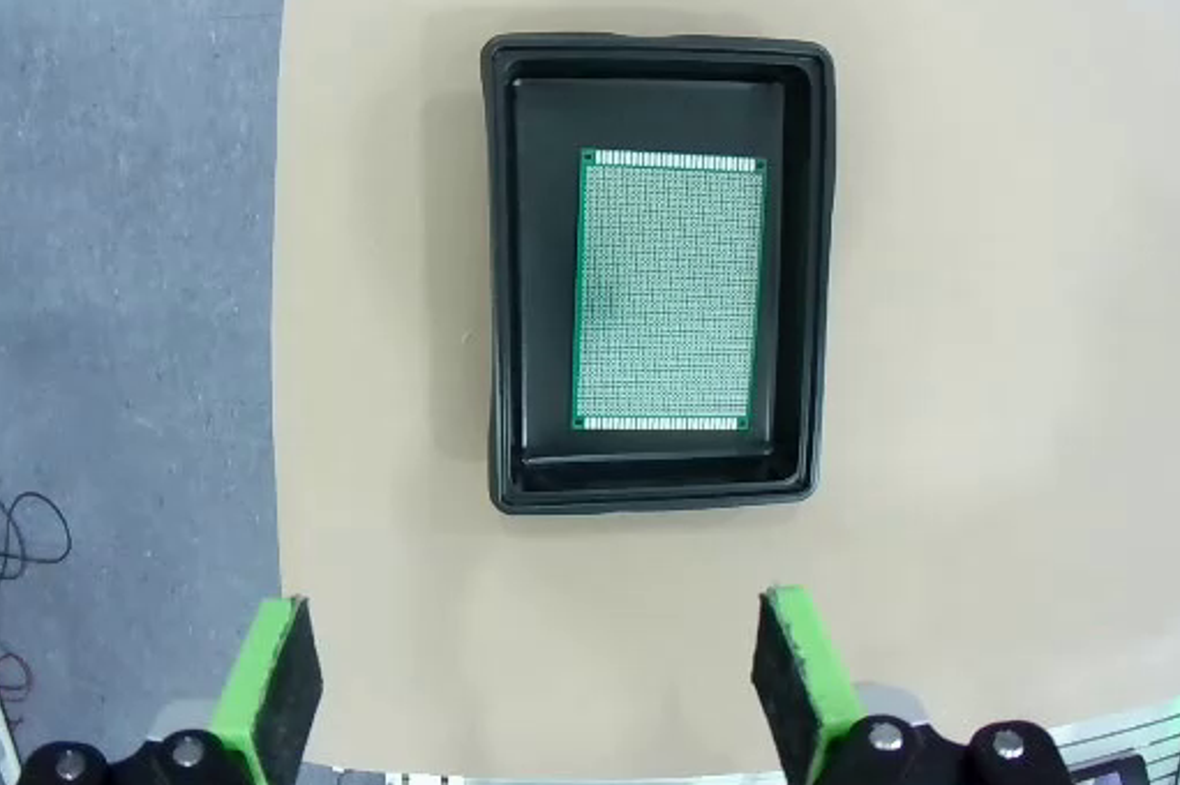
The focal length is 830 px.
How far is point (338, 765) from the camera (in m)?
0.400
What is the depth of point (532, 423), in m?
0.358
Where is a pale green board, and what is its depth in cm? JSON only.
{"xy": [668, 289], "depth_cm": 34.9}
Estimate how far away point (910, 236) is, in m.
0.349
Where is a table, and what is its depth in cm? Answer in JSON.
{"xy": [1044, 252], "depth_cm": 35.2}
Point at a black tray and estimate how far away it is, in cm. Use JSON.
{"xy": [656, 495], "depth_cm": 33.9}
